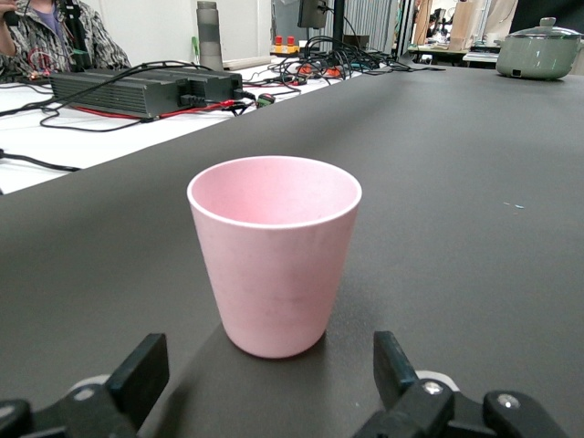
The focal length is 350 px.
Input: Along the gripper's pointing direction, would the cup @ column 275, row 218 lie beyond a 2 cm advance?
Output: yep
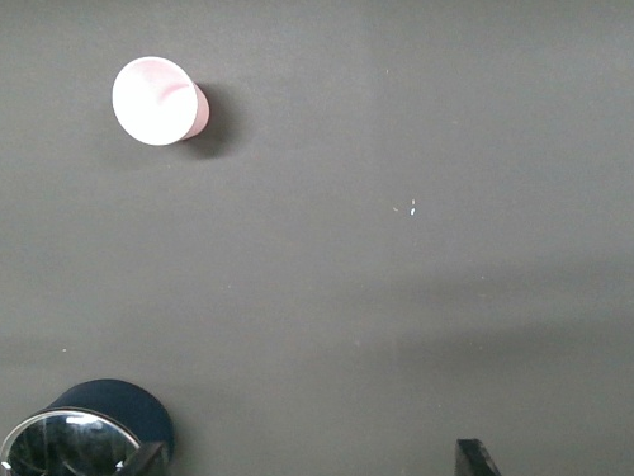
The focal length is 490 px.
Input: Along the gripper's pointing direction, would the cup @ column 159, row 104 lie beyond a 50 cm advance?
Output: nope
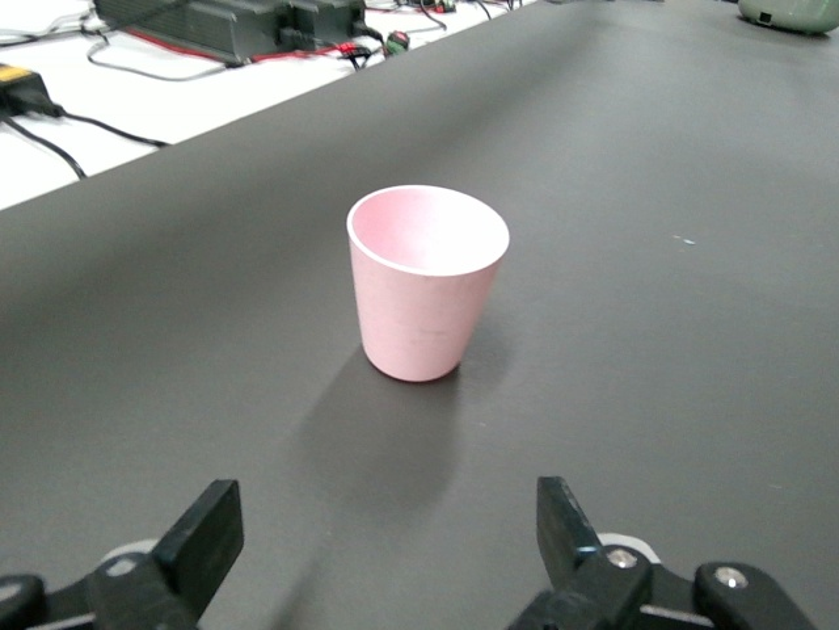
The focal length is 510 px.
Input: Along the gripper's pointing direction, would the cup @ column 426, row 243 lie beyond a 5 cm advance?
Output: yep
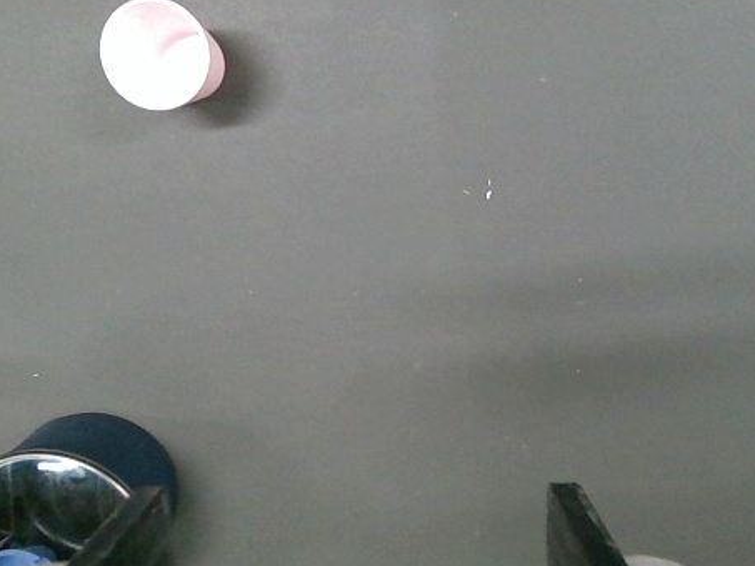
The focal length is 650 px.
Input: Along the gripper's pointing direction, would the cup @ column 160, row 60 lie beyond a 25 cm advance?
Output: yep
